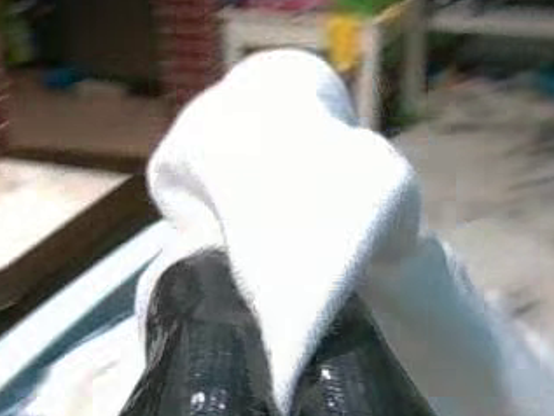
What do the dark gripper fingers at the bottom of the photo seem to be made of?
They seem to be made of shiny black plastic or rubber.
Give me the range from the camera to the white cloth at [292, 172].
Roughly 8.6 cm
I'd like to know the distance between the point at [74, 175] and the white cloth at [292, 172].
Roughly 93.4 cm
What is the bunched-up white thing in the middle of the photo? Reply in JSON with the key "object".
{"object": "cloth"}
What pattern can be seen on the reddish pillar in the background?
It has a blurry brick pattern with paler lines between the rows.
Camera distance of the point at [310, 308]?
Roughly 6.9 cm
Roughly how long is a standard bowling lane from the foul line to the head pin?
About 18 metres (60 feet)
